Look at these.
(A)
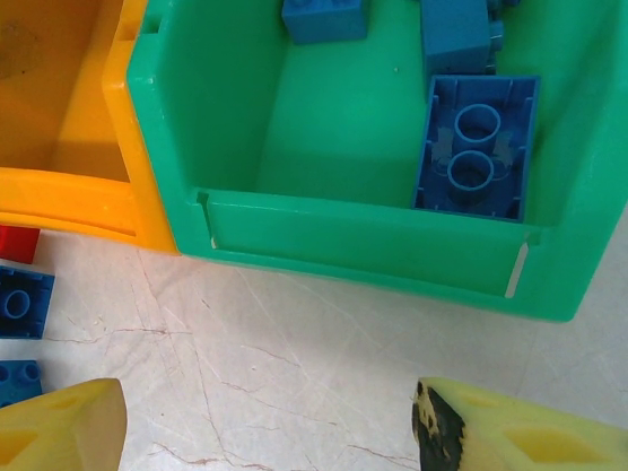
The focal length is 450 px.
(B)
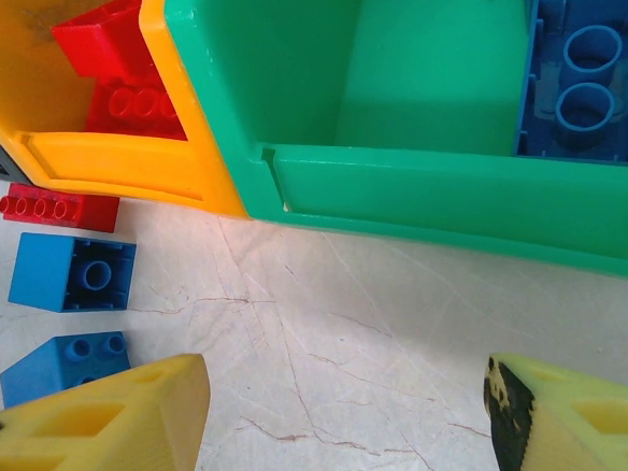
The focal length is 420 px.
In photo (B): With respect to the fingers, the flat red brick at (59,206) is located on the left.
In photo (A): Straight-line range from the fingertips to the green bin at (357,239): 55 mm.
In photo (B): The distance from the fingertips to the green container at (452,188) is 49 mm.
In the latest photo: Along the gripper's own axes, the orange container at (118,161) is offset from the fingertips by 82 mm to the left, 23 mm up and 77 mm forward.
